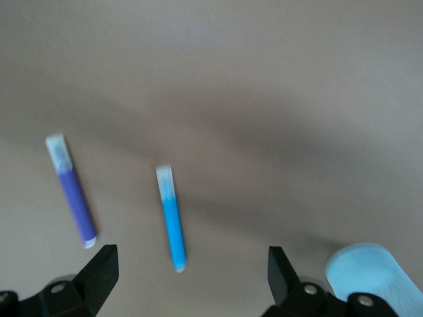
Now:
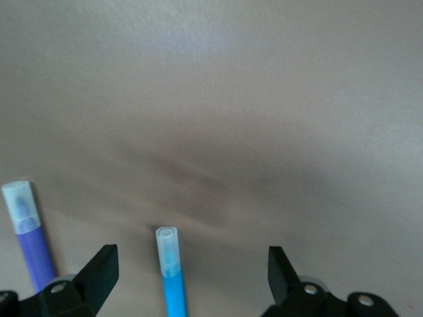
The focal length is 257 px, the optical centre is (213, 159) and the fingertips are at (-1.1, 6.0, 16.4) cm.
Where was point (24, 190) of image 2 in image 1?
[60, 141]
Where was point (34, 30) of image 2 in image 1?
[59, 22]
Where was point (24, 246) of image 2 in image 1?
[62, 183]
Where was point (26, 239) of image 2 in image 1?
[63, 178]
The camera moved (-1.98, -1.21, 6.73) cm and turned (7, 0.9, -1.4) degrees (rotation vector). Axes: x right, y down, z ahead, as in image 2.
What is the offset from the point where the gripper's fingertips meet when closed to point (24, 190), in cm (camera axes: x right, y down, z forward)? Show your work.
In image 1: (60, 141)
Lens distortion: small
Without the rotation = (60, 141) rotated by (-7, -0.9, 1.4) degrees = (55, 169)
Parallax in x = 55 - 24 = 31 px
Pixels from centre = 55 - 213 = -158 px
Depth = (focal length * move right - pixels from centre * move ahead) / parallax = (257 * (-1.98) - (-158) * 6.73) / 31 = (-508.86 - (-1063.34)) / 31 = 554.48 / 31 = 17.9 cm
Right of the camera = (x - centre x) * depth / focal length = (24 - 213) * 17.9 / 257 = -13.2 cm
Down from the camera = (y - centre y) * depth / focal length = (190 - 159) * 17.9 / 257 = 2.2 cm
Offset = (right, down, depth) - fingertips = (-13.2, 2.2, 17.9) - (-1.1, 6.0, 16.4) = (-12.1, -3.8, 1.5) cm
If I closed now, would that point be between the fingertips? no
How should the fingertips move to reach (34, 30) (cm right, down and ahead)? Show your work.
In image 1: (59, 22)
Lens distortion: small
Without the rotation = (59, 22) rotated by (-7, -0.9, 1.4) degrees = (65, 55)
Parallax in x = 65 - 34 = 31 px
Pixels from centre = 65 - 213 = -148 px
Depth = (focal length * move right - pixels from centre * move ahead) / parallax = (257 * (-1.98) - (-148) * 6.73) / 31 = (-508.86 - (-996.04)) / 31 = 487.18 / 31 = 15.7 cm
Right of the camera ≈ -11.1 cm
Down from the camera ≈ -8.0 cm
Offset = (right, down, depth) - fingertips = (-11.1, -8.0, 15.7) - (-1.1, 6.0, 16.4) = (-10.0, -14.0, -0.7) cm
If I closed now, would that point be between the fingertips? no
